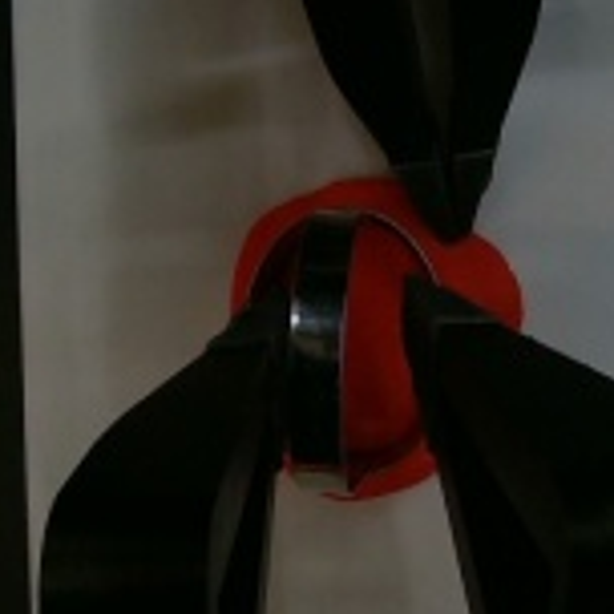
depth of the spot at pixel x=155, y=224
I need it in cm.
Approximately 20.6 cm.
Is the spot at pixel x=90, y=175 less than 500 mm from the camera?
Yep.
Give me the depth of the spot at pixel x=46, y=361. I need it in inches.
Approximately 8.4 in.
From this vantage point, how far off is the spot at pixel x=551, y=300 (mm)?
Approximately 180 mm.
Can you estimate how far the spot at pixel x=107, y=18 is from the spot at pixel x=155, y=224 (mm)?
Approximately 56 mm.
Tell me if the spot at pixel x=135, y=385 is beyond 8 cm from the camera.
Yep.
